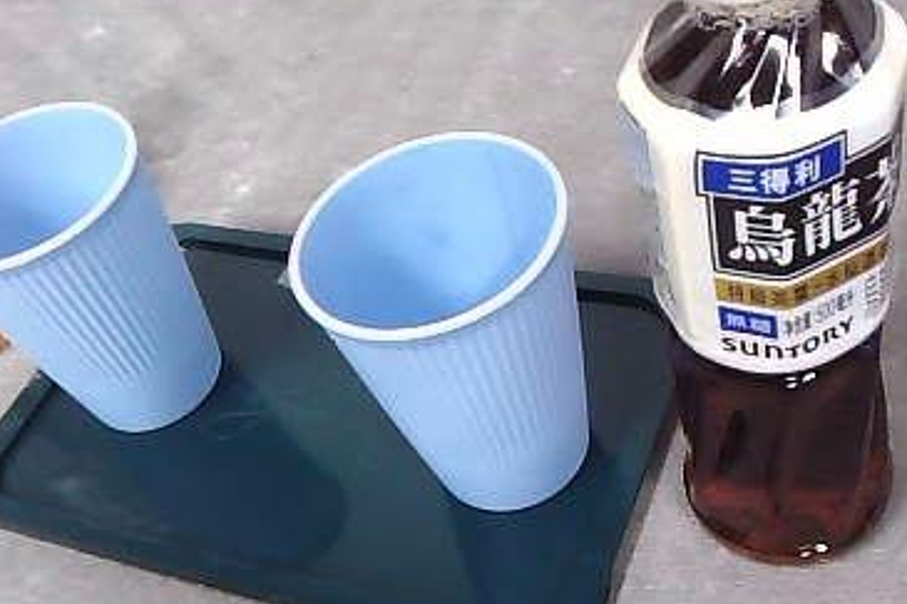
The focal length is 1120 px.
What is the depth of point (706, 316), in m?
0.272
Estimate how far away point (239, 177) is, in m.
0.535
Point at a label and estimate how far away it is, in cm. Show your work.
Pixel: (774, 205)
Edges: (656, 211), (898, 181)
Size in pixels = √((898 - 656)² + (211 - 181)²) = 244 px
Real size ≈ 5.2 cm
Distance = focal length · real size / size in pixels = 1120 · 5.2 / 244 = 23.9 cm
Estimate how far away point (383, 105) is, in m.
0.543
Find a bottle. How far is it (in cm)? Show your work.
Pixel: (764, 85)
Edges: (646, 190), (892, 201)
Size in pixels = √((892 - 646)² + (201 - 190)²) = 246 px
Real size ≈ 5.3 cm
Distance = focal length · real size / size in pixels = 1120 · 5.3 / 246 = 24.1 cm
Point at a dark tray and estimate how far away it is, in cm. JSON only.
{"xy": [284, 495], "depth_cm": 40.9}
